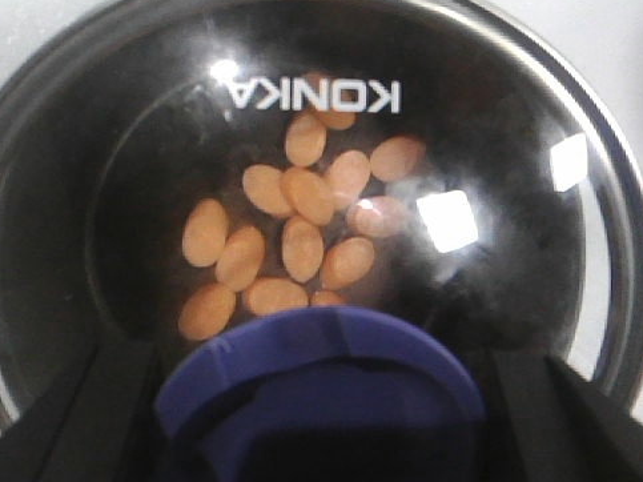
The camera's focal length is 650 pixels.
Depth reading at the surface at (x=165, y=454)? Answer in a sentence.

It's roughly 9.7cm from the lens.

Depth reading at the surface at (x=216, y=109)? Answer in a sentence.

It's roughly 25.2cm from the lens.

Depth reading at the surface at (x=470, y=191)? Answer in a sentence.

It's roughly 24.2cm from the lens.

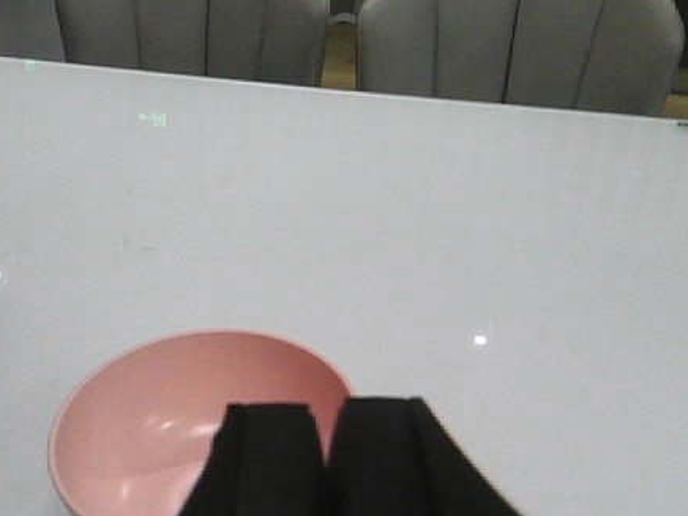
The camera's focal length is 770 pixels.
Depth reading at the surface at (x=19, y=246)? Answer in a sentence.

It's roughly 58.2cm from the lens.

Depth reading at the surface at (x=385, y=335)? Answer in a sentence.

It's roughly 49.0cm from the lens.

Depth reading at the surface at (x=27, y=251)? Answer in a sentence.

It's roughly 57.7cm from the lens.

